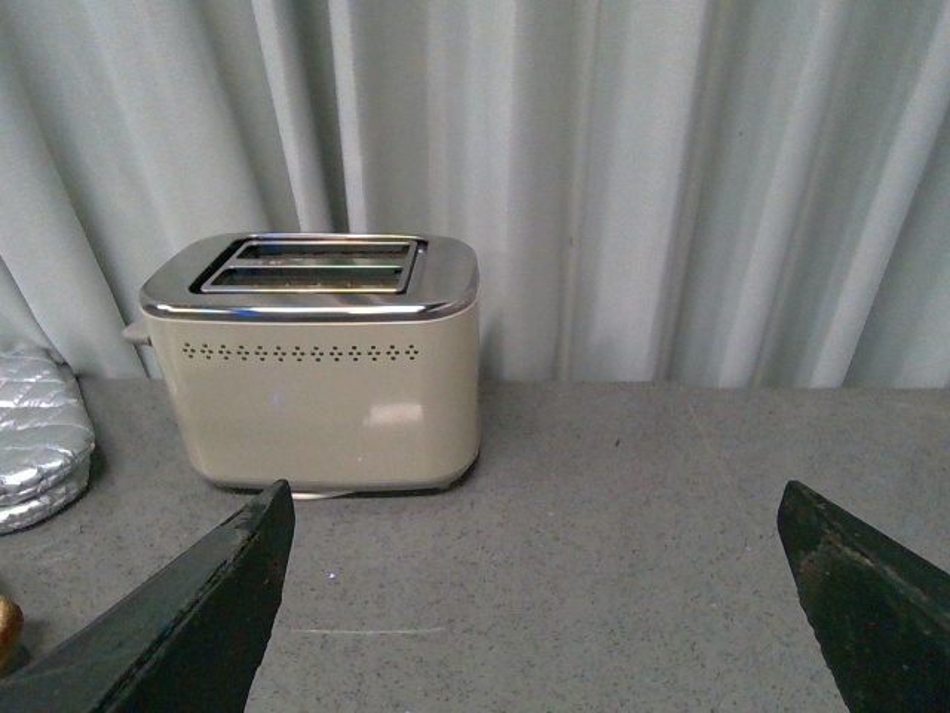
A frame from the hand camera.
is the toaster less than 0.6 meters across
yes
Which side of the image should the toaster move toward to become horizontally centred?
right
